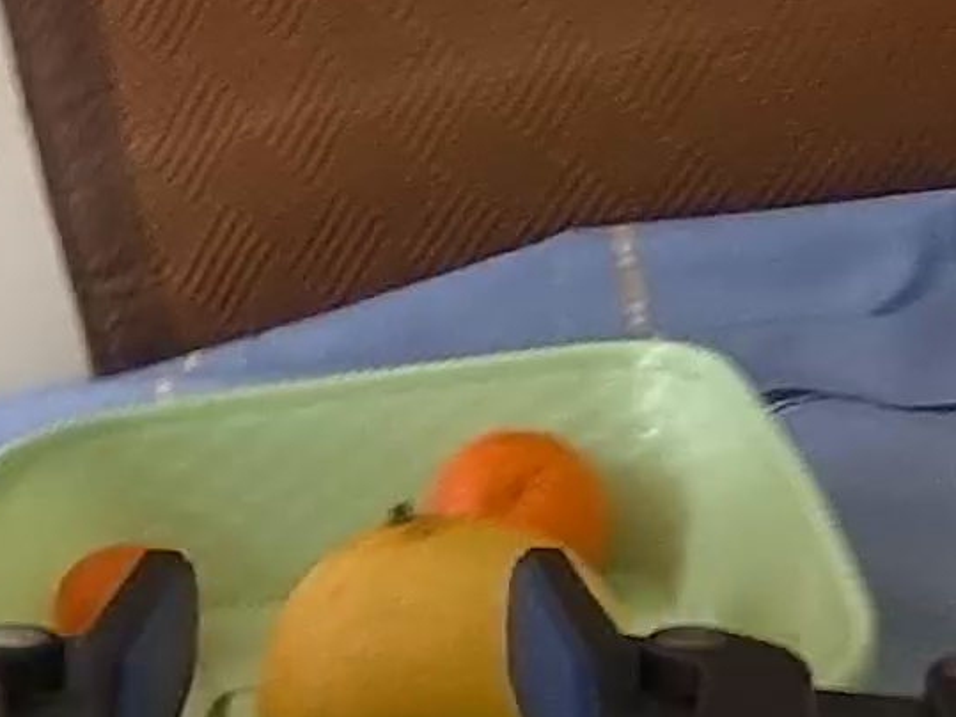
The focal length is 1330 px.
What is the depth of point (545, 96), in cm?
43.9
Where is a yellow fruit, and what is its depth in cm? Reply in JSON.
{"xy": [389, 669], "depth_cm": 18.8}
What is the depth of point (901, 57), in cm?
42.2
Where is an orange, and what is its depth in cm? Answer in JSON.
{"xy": [517, 478], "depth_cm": 28.1}
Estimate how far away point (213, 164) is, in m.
0.46
